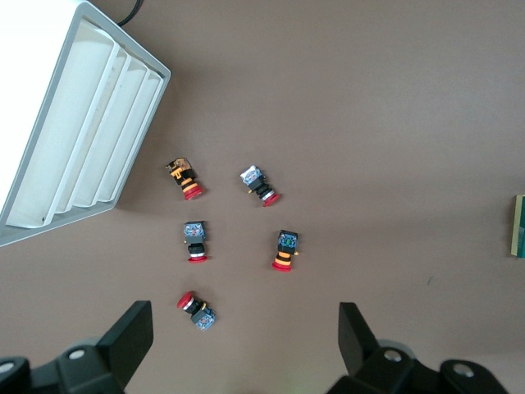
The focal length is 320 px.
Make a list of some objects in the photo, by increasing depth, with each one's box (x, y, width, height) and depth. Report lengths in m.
white plastic drawer unit: [0, 0, 170, 246], 0.381 m
small toy robot figure: [166, 158, 37, 42], 0.592 m
small toy robot figure: [240, 165, 41, 42], 0.593 m
small toy robot figure: [272, 230, 27, 42], 0.608 m
small toy robot figure: [184, 221, 24, 42], 0.609 m
small toy robot figure: [177, 291, 39, 40], 0.636 m

